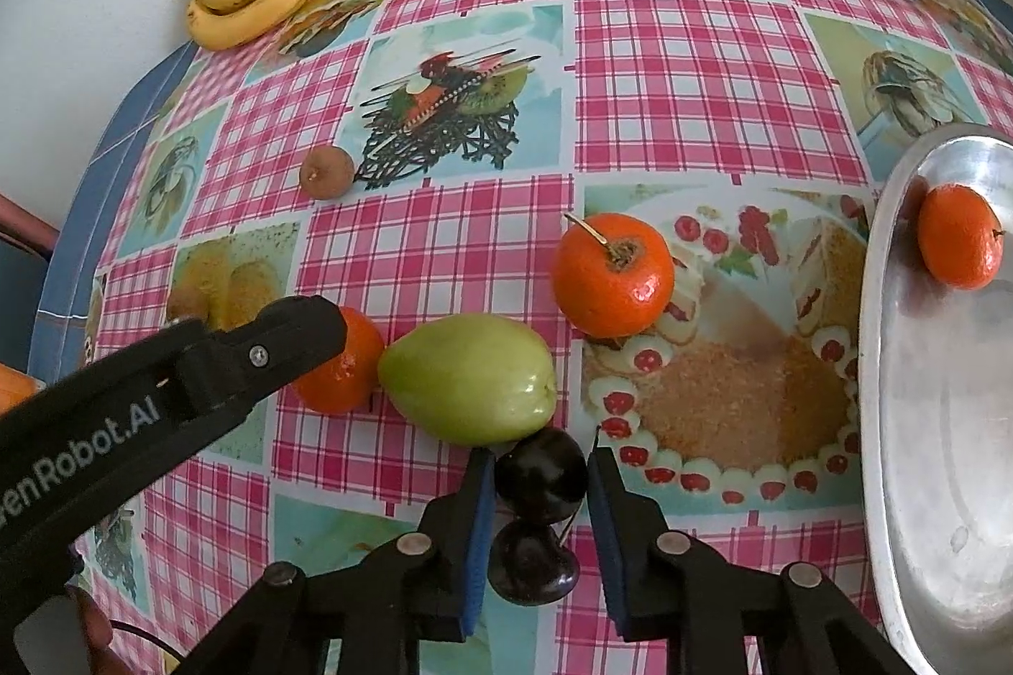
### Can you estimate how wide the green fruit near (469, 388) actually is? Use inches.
about 1.9 inches

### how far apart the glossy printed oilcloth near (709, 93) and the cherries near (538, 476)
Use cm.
about 16.4 centimeters

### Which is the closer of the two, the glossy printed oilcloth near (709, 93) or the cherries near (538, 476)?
the cherries

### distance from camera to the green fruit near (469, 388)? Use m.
about 0.112 meters

